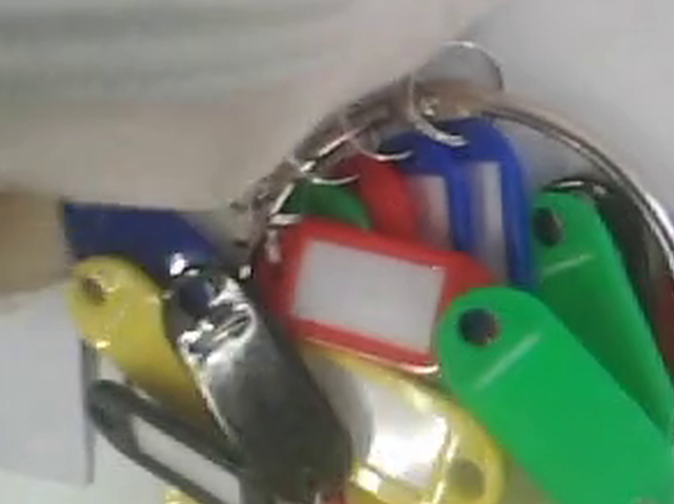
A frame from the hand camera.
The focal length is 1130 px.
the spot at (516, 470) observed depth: 19 cm.
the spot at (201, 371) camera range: 21 cm.
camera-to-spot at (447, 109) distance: 20 cm.
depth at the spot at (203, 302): 21 cm.
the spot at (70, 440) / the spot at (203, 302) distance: 6 cm.
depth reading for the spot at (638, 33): 19 cm.
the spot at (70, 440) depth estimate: 25 cm.
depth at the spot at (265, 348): 21 cm.
